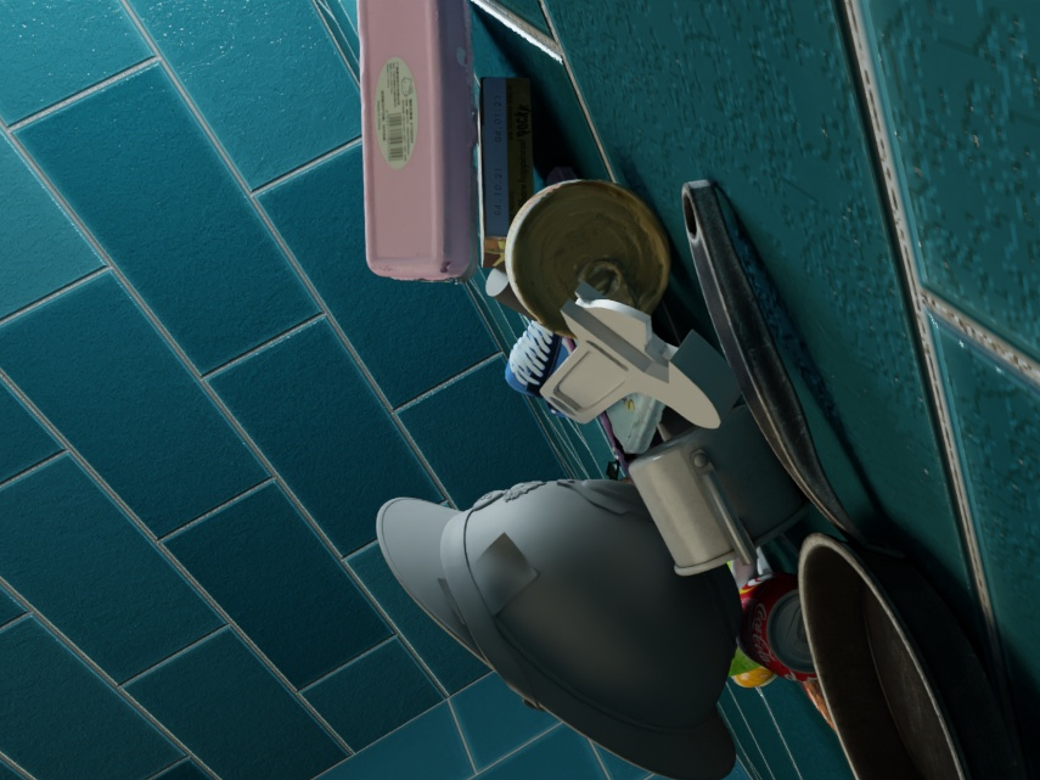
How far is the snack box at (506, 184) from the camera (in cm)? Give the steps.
Edge pixels: (496, 76), (501, 265)
Actual size ≈ 13.6 cm
Size in the image = √((501 − 496)² + (265 − 76)²) = 189 px
Focal length ≈ 1120 px
Depth = focal length × actual size / size in the image = 1120 × 13.6 / 189 = 80.6 cm
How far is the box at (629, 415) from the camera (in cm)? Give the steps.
Edge pixels: (546, 179), (644, 451)
Actual size ≈ 19.1 cm
Size in the image = √((644 − 546)² + (451 − 179)²) = 289 px
Depth = focal length × actual size / size in the image = 1120 × 19.1 / 289 = 74.0 cm
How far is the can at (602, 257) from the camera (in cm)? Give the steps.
Edge pixels: (504, 257), (671, 257)
Actual size ≈ 9.1 cm
Size in the image = 671 − 504 = 167 px
Depth = focal length × actual size / size in the image = 1120 × 9.1 / 167 = 61.0 cm
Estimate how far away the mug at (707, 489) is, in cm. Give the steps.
Edge pixels: (656, 528), (783, 466)
Actual size ≈ 7.7 cm
Size in the image = √((783 − 656)² + (528 − 466)²) = 141 px
Depth = focal length × actual size / size in the image = 1120 × 7.7 / 141 = 61.2 cm
